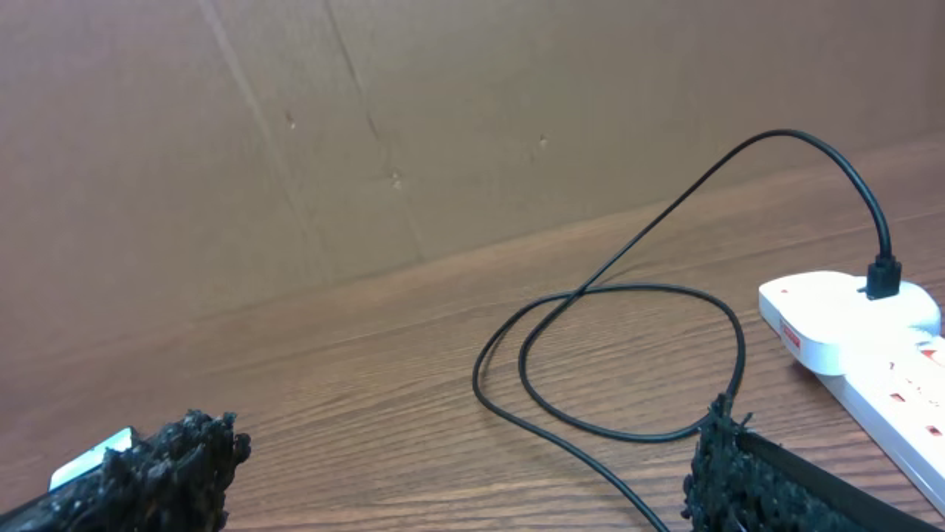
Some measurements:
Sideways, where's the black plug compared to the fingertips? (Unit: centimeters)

22.6 right

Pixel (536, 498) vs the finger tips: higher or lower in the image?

lower

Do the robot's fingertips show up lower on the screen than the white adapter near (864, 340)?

yes

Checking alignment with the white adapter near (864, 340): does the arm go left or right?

right

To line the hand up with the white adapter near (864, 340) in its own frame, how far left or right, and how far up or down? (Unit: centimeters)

21.6 right, then 7.4 down

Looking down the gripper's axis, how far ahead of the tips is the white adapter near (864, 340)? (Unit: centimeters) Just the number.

14.8

